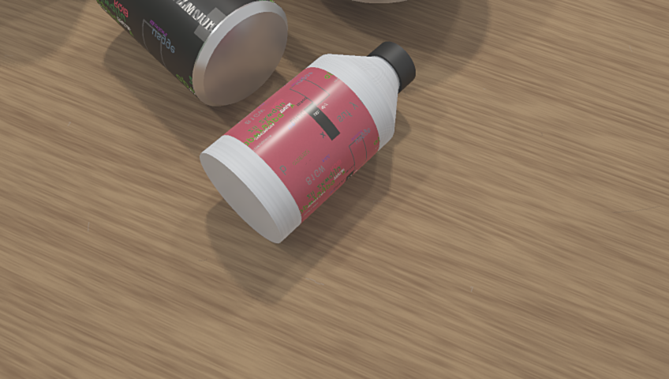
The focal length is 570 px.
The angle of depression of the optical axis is 63°.
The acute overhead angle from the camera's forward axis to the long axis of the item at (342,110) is 40°.
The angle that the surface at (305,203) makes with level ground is 73°.
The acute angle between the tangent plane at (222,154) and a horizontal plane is 22°.
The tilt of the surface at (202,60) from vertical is 26°.
